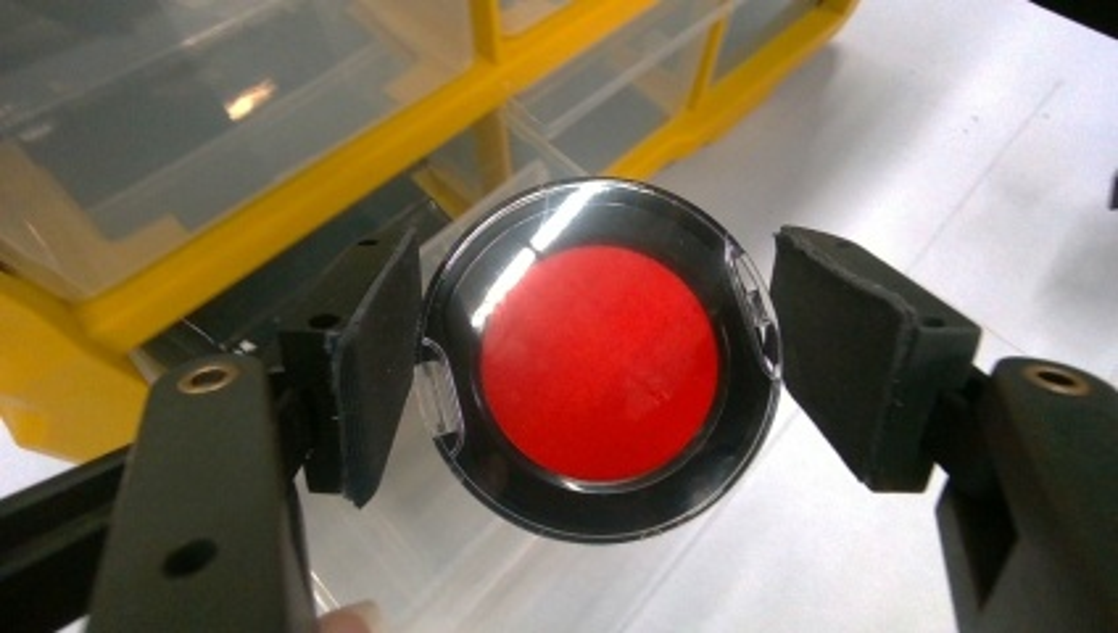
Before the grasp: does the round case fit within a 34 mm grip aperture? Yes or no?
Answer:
No
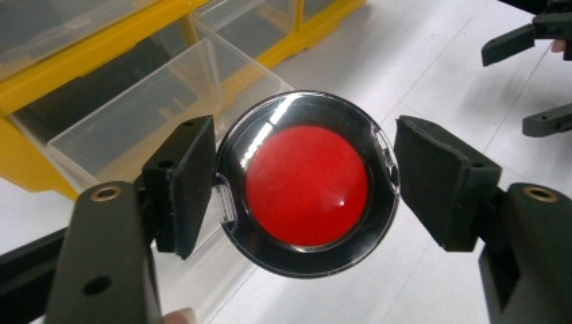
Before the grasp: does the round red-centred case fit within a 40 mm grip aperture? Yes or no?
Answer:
No
